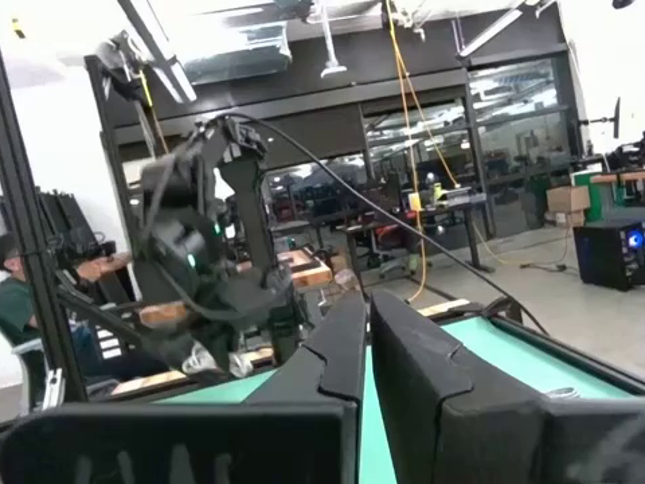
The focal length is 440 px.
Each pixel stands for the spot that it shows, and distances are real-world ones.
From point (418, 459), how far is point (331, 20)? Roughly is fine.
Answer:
approximately 4.5 m
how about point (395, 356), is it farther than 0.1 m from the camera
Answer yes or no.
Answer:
no
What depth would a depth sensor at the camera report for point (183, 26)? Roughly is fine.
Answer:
approximately 3.2 m
